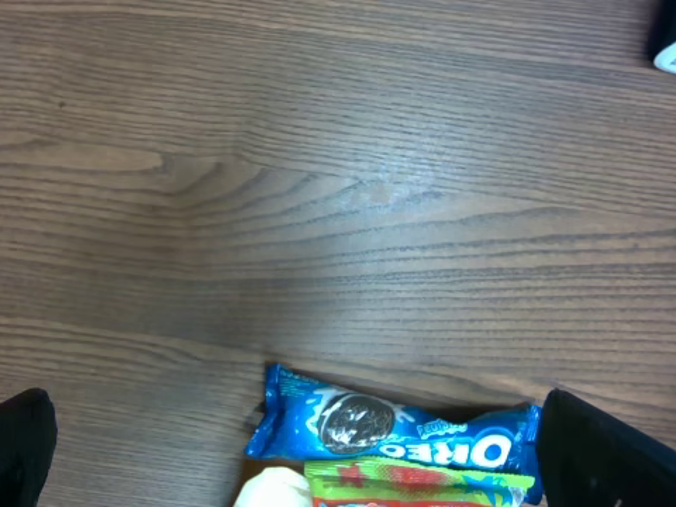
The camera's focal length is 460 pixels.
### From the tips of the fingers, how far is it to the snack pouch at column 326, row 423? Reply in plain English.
Distance from the fingertips to the snack pouch at column 326, row 423: 19.9 centimetres.

